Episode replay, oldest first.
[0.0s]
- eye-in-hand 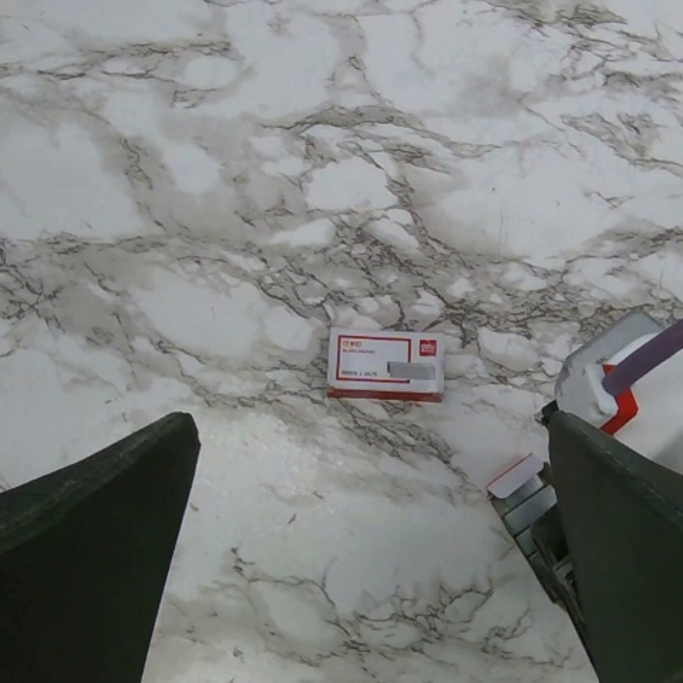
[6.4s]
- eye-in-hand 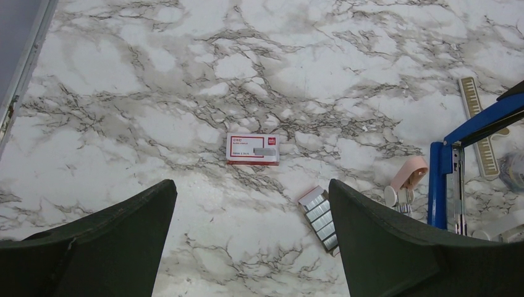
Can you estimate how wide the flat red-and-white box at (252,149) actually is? I'd put it at 4.0cm.
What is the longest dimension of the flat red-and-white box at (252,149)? It's 6.6cm long.
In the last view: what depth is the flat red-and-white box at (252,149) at The flat red-and-white box at (252,149) sits about 34.0cm away.
